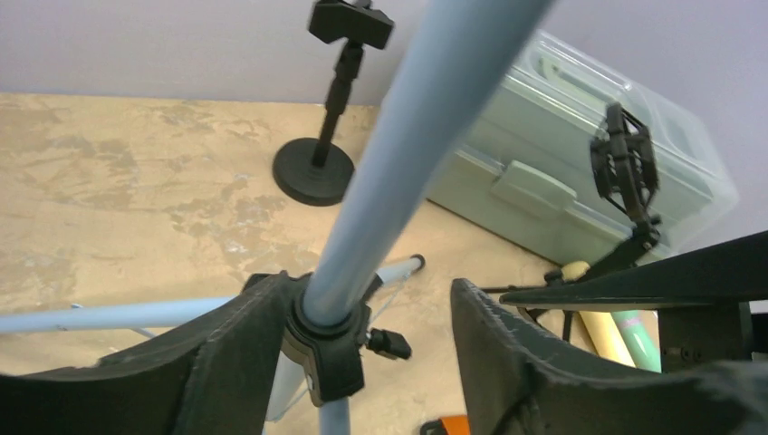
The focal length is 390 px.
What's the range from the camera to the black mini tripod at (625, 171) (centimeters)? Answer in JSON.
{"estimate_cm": 29.2}

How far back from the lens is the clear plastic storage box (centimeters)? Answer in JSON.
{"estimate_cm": 45.8}

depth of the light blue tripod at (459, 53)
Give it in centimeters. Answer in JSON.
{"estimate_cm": 7.3}

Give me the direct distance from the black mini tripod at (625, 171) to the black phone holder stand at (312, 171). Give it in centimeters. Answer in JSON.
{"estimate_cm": 34.4}

